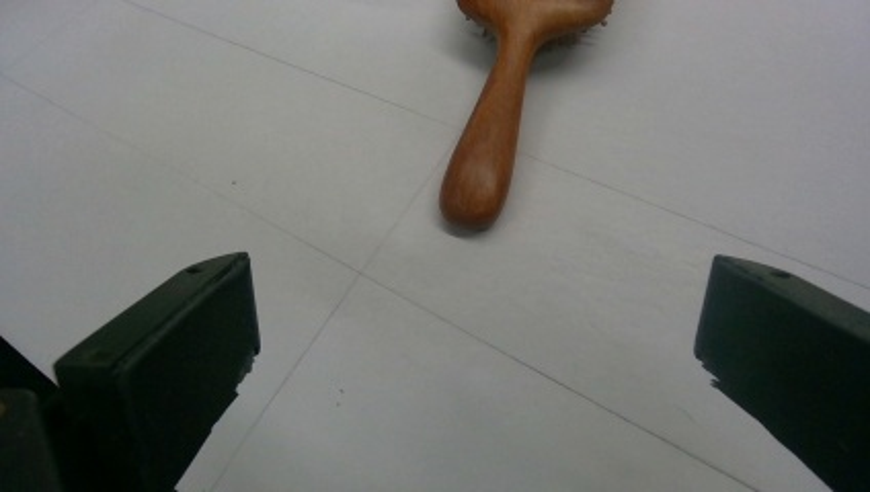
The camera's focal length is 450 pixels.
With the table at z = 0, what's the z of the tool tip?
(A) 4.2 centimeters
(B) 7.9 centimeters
(B) 7.9 centimeters
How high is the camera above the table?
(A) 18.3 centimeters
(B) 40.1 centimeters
(A) 18.3 centimeters
